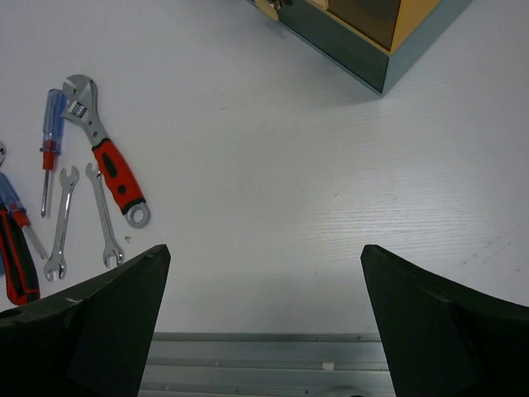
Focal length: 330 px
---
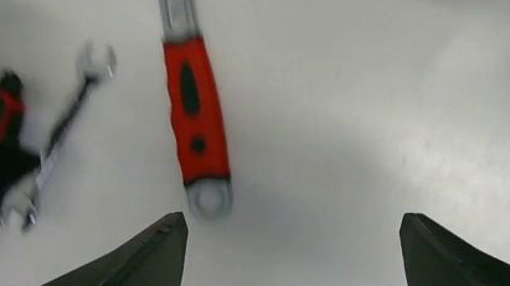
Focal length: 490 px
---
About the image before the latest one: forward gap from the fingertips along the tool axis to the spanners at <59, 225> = 190 millimetres
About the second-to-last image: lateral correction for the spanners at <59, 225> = left
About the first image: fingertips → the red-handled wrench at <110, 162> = 346 millimetres
